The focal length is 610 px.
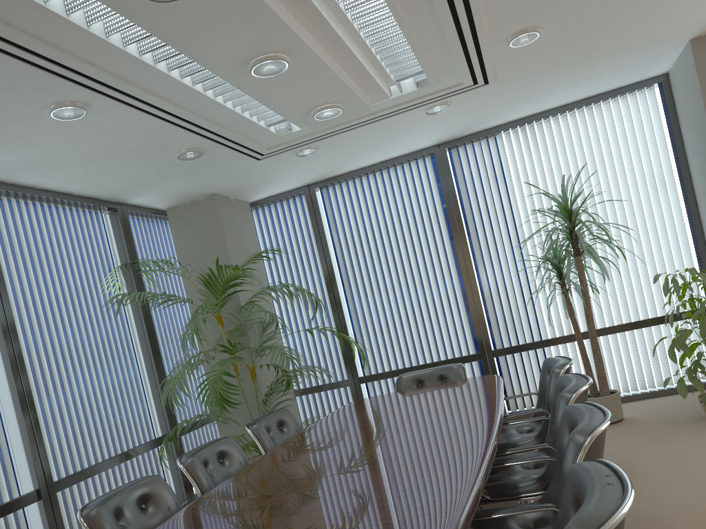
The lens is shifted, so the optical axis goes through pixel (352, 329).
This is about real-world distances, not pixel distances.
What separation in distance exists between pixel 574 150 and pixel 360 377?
3.28 m

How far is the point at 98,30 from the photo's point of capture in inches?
114

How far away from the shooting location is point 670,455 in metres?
4.28

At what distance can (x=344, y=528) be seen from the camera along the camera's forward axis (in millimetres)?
2091

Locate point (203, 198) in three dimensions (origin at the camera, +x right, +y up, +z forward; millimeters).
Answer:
(-1555, 1359, 6332)

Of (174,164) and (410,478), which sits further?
(174,164)

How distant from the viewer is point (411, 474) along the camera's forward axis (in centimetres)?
256

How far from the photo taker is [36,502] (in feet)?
14.1

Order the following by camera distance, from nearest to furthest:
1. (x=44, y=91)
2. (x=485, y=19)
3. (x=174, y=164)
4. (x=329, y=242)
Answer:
(x=44, y=91) → (x=485, y=19) → (x=174, y=164) → (x=329, y=242)

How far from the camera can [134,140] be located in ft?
14.2

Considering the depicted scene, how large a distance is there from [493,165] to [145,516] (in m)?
4.96

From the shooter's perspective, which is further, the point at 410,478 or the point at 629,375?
the point at 629,375

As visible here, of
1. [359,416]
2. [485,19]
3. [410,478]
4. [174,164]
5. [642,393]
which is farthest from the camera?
[642,393]

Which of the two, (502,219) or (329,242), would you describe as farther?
(329,242)

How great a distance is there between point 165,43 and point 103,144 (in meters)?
1.62

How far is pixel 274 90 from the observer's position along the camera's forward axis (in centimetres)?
357

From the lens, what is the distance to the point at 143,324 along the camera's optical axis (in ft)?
19.1

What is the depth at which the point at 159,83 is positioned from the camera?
3538 mm

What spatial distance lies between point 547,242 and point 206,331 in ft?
11.7

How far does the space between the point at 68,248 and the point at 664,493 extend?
4865 mm

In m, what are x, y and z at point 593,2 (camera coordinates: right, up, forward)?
(1.52, 2.06, 3.82)

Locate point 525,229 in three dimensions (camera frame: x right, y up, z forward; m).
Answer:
(1.81, 1.05, 6.40)

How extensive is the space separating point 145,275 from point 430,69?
11.6 feet
